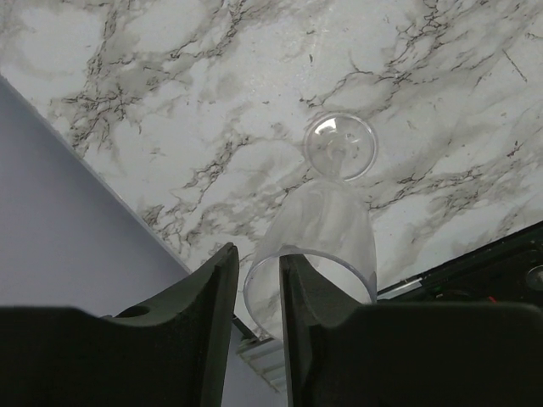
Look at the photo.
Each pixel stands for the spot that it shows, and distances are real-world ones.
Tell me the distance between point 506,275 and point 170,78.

385 millimetres

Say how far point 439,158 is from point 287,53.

163 millimetres

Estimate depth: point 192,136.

343 millimetres

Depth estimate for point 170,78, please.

320 millimetres

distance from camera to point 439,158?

296 millimetres

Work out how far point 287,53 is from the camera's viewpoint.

285 millimetres

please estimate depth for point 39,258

346 millimetres

